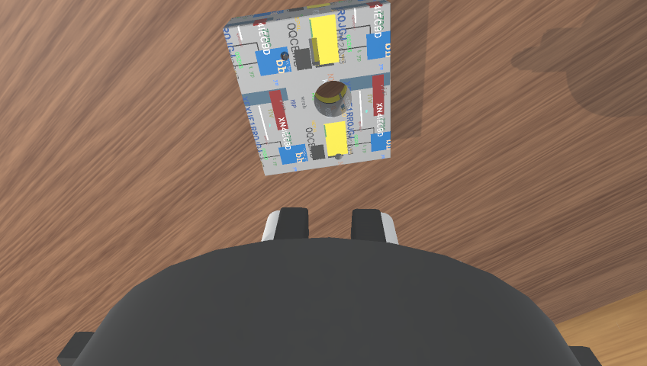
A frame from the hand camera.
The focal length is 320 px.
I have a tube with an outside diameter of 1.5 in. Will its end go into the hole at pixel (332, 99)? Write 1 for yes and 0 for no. 0
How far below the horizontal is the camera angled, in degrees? 53°
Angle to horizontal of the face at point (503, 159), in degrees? 0°
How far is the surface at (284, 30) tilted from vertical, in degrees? 90°
